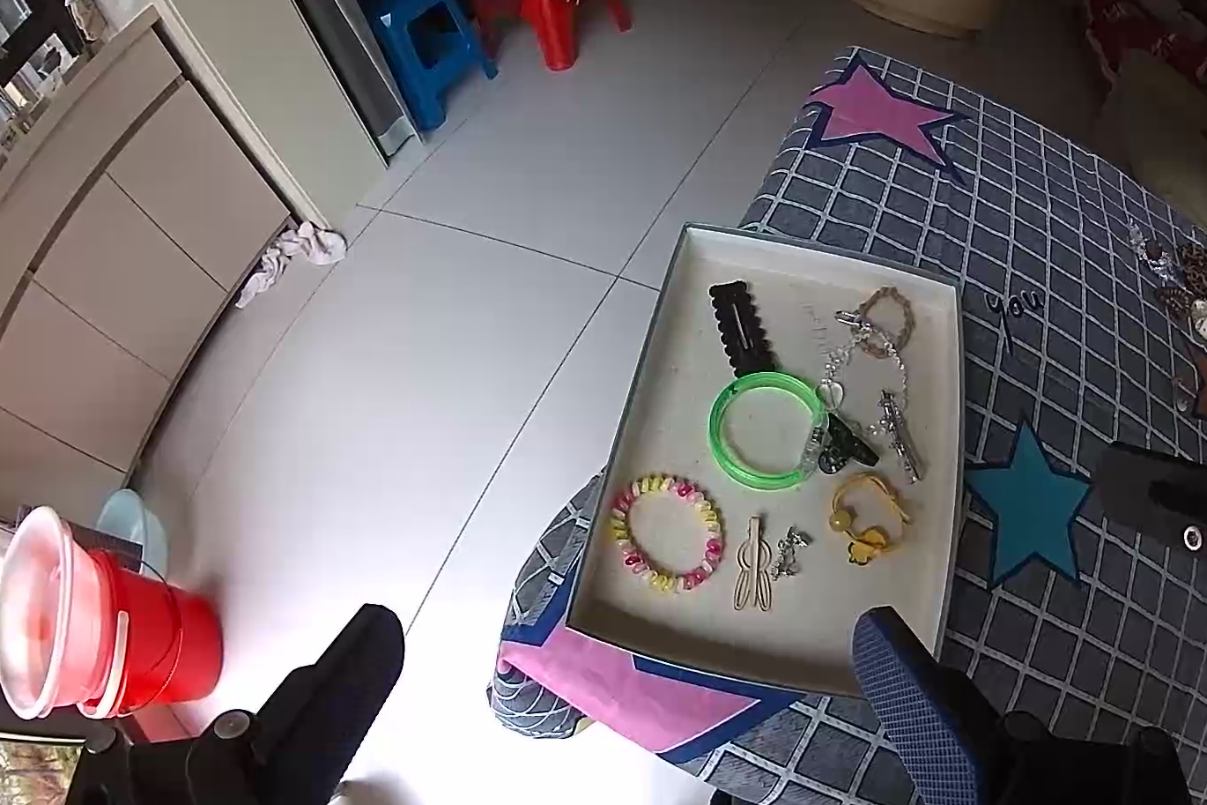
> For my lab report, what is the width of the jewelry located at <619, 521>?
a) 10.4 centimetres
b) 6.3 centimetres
b) 6.3 centimetres
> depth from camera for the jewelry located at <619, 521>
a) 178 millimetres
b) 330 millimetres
b) 330 millimetres
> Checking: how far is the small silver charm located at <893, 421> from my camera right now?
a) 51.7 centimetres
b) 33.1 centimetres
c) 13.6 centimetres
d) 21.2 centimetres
b) 33.1 centimetres
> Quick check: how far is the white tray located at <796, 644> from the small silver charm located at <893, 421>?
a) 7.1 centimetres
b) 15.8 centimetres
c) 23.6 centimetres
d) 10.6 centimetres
b) 15.8 centimetres
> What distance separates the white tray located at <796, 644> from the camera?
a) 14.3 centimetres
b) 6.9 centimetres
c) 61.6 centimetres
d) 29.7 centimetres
d) 29.7 centimetres
